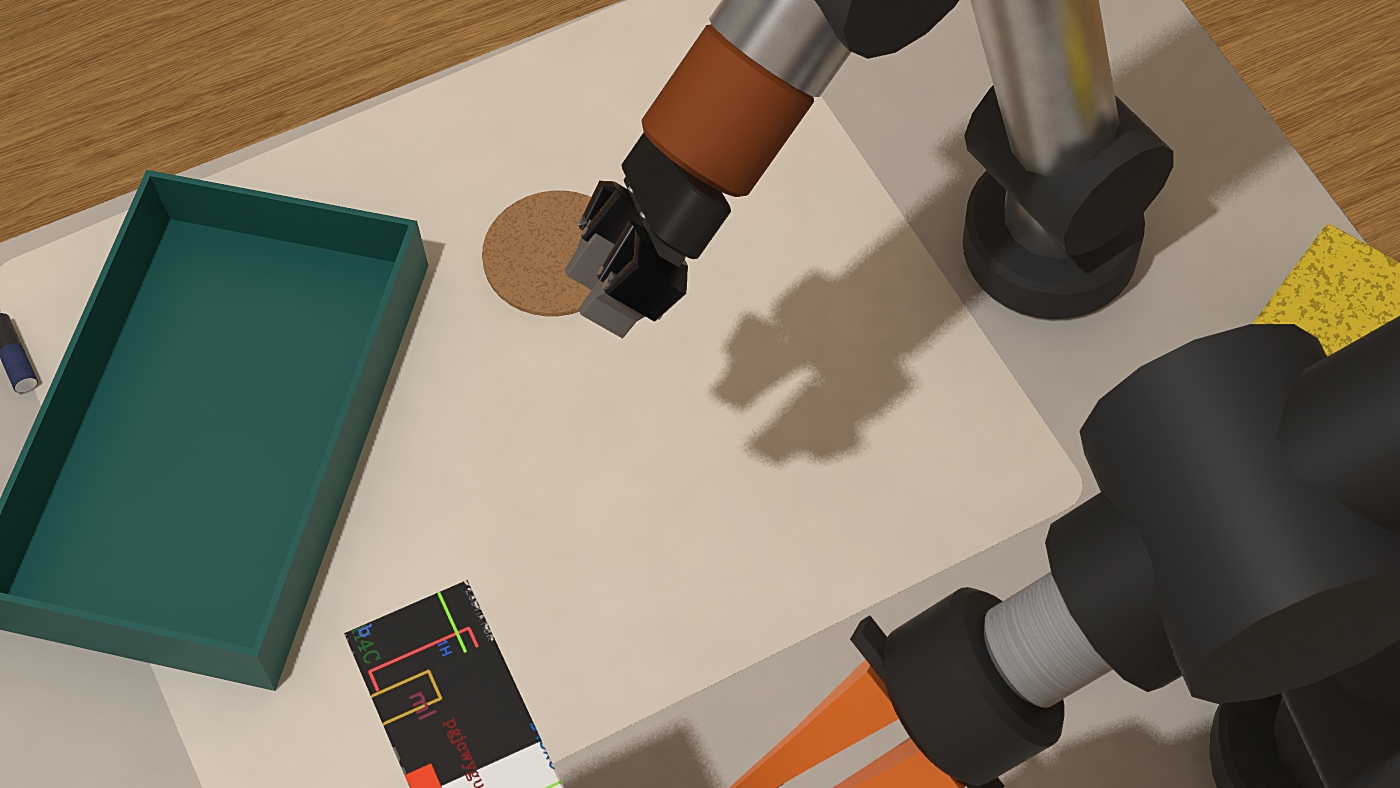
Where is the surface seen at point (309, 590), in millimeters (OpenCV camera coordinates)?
(-214, 107, 1211)

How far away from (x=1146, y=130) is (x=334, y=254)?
479 mm

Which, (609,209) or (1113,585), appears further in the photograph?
(609,209)

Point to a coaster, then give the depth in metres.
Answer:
(536,253), 1.315 metres

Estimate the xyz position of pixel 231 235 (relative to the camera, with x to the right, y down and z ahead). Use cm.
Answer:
(-28.1, -9.5, 132.9)

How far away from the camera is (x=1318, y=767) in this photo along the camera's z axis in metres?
1.036

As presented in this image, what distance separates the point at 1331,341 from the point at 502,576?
478 millimetres

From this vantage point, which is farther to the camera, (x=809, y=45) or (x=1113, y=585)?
(x=809, y=45)

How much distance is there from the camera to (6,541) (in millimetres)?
1204

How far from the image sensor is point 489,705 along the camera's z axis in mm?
870

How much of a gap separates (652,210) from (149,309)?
446 millimetres

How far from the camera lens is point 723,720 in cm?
117.0

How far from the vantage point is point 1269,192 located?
1325 millimetres

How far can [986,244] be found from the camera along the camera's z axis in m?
1.272

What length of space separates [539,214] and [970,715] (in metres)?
0.560

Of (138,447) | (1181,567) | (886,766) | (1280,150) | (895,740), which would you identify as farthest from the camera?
(1280,150)

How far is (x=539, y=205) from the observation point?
1.332 metres

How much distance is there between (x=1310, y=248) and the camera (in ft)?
4.146
